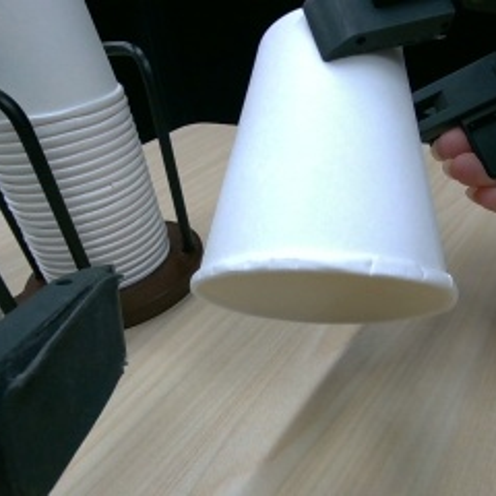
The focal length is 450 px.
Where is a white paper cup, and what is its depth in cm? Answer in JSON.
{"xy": [325, 253], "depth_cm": 10.5}
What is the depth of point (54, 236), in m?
0.226
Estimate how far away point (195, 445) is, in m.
0.175
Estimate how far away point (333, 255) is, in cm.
10.5
